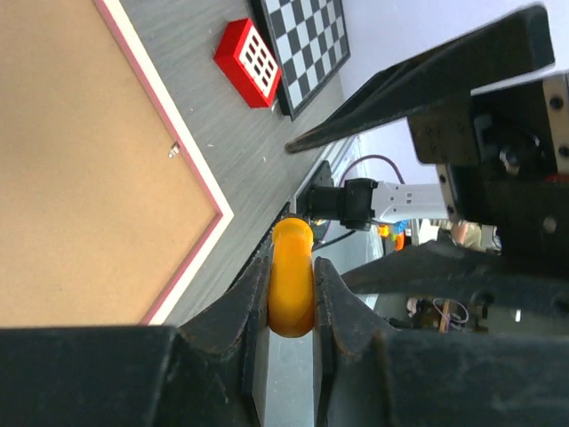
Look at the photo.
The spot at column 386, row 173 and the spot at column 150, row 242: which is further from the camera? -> The spot at column 386, row 173.
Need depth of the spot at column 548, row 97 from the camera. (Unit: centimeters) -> 15.0 cm.
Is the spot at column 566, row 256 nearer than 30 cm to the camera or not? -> Yes.
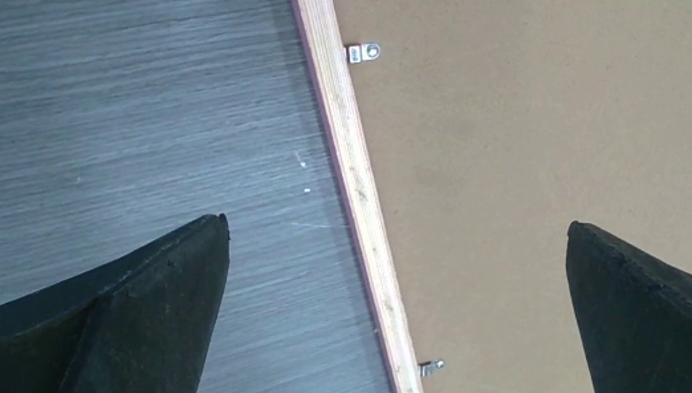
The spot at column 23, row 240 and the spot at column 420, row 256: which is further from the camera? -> The spot at column 420, row 256.
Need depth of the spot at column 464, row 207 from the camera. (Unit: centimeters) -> 32.2 cm.
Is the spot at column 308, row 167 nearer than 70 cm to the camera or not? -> Yes.
